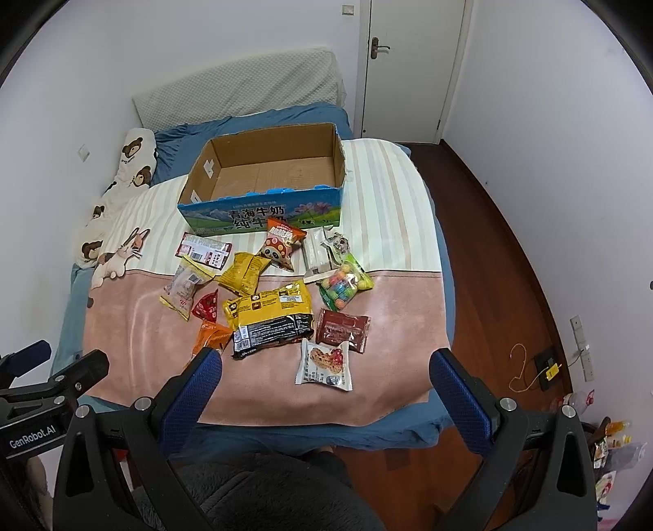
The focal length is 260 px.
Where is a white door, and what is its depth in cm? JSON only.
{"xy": [412, 65], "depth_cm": 130.3}
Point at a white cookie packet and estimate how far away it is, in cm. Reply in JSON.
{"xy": [325, 364], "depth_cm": 38.0}
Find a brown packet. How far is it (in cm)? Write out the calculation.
Position in the image: (342, 329)
Edges: (316, 326), (367, 335)
Apparent size = sqrt((367 - 316)^2 + (335 - 326)^2) = 52 px
Real size ≈ 8.7 cm
Depth = focal length * real size / apparent size = 260 * 8.7 / 52 = 43.5 cm
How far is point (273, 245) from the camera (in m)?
0.456
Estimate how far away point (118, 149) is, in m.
1.087
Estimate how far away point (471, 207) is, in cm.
162.9
